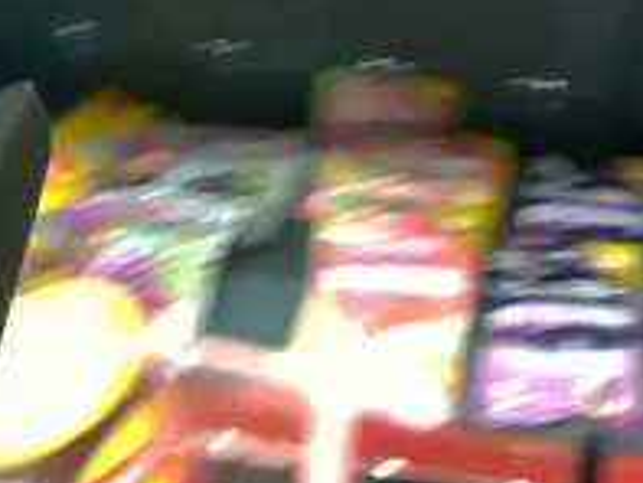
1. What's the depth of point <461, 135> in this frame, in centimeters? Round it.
About 88 centimeters
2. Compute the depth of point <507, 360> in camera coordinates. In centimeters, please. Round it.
About 72 centimeters
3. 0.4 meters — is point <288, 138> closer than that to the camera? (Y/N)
N
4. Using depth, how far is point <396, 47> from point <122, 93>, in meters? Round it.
About 0.26 meters
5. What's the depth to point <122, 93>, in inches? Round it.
About 37 inches
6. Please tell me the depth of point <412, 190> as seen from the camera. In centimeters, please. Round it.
About 81 centimeters
